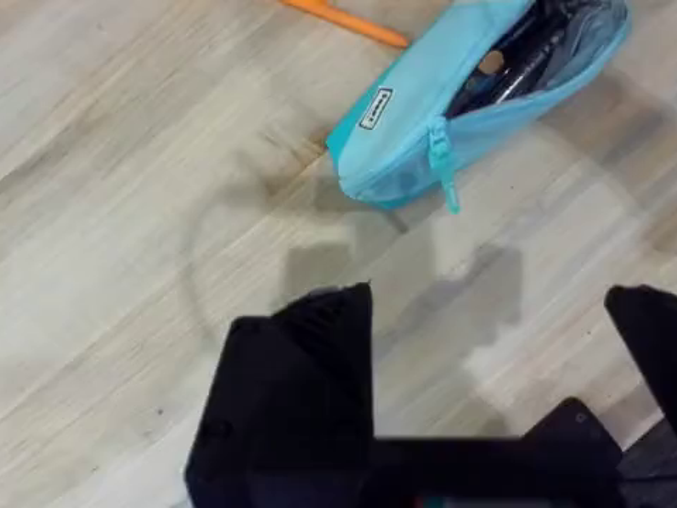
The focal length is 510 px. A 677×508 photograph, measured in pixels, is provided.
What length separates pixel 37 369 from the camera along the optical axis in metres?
0.414

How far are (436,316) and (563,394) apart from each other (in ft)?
0.425

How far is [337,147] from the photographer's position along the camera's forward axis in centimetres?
38.6

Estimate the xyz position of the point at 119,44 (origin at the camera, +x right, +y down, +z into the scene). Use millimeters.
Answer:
(-166, -159, 404)

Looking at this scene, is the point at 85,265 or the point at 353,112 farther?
the point at 85,265

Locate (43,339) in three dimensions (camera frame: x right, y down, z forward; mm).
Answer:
(-228, 66, 414)

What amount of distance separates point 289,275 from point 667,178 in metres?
0.327

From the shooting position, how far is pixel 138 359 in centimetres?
41.6

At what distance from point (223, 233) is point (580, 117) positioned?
30.6cm

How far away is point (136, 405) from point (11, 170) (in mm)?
203

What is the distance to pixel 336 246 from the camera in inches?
16.32

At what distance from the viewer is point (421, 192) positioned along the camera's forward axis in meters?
0.410

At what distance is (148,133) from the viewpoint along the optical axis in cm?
40.8

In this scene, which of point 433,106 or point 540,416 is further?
point 540,416

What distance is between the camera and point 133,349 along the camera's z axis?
0.415 meters

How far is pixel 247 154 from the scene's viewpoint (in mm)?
410

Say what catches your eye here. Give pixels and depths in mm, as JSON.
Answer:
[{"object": "orange pen", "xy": [343, 21], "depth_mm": 400}]
